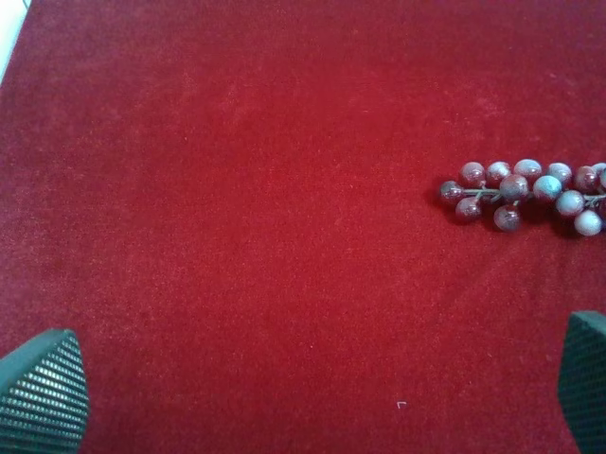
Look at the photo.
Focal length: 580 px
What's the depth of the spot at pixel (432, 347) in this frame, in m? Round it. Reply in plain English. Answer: The distance between the lens and the spot at pixel (432, 347) is 0.38 m.
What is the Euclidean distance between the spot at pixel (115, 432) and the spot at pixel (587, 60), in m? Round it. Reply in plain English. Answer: Between the spot at pixel (115, 432) and the spot at pixel (587, 60), the distance is 0.49 m.
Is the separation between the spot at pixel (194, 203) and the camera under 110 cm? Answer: yes
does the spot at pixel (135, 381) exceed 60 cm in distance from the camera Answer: no
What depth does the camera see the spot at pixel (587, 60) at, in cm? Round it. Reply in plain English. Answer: From the viewpoint of this photo, the spot at pixel (587, 60) is 52 cm away.
